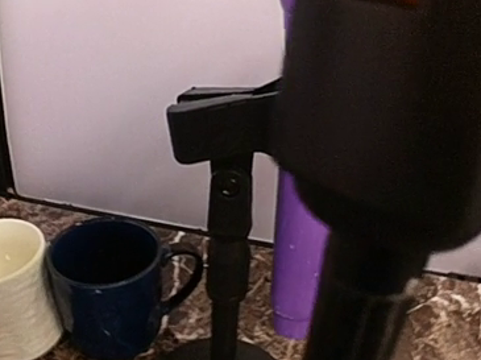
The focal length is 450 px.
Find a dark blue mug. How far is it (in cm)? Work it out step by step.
Location: (104, 261)
Opposite edges: (80, 350), (144, 225)
Span in the image = √((144 − 80)² + (350 − 225)²) = 140 px
Actual span ≈ 11.3 cm
Depth = focal length × actual span / span in the image = 450 × 11.3 / 140 = 36.3 cm
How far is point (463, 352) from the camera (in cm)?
37.0
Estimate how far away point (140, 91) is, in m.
0.525
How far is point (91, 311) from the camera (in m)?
0.306
